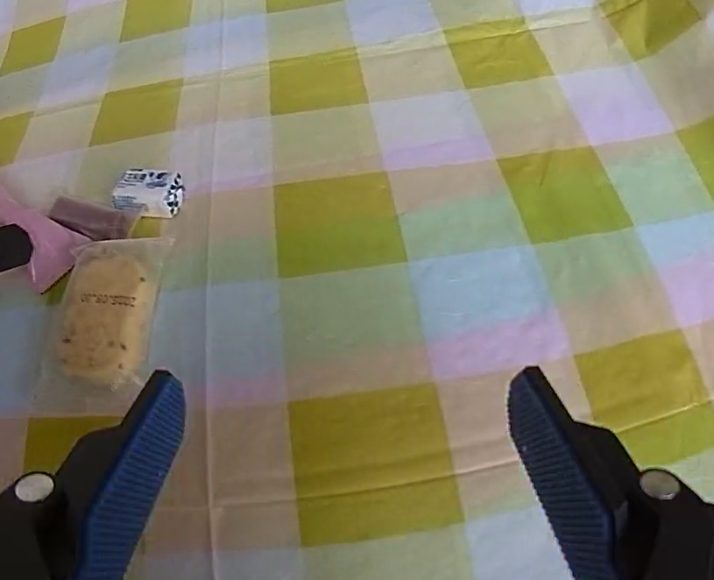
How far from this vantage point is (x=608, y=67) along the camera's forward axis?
0.935 feet

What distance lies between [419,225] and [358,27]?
0.549 ft

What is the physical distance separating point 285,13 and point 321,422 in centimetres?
28.4

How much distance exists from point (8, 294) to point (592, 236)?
0.932ft

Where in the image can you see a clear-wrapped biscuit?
(103, 315)

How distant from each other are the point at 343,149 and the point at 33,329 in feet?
0.585

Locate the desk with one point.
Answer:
[437, 101]

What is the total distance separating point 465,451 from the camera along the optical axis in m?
0.186

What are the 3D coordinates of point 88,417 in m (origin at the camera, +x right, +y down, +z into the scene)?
(-0.107, 0.053, 0.195)

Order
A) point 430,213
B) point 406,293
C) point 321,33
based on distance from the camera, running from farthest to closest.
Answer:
point 321,33, point 430,213, point 406,293

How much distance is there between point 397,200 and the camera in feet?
0.824

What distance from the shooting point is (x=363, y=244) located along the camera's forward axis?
23.8 centimetres

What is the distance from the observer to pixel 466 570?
6.41 inches

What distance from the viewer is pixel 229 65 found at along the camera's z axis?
0.318 meters

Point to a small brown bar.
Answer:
[92, 219]

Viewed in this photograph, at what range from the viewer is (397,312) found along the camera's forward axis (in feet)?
0.718

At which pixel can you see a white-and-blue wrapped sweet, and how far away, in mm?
[148, 189], 242 mm

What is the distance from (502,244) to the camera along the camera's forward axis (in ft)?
0.771

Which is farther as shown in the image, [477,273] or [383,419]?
[477,273]

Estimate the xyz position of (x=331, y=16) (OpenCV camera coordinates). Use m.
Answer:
(-0.017, -0.186, 0.334)

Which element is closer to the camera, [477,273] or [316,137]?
[477,273]
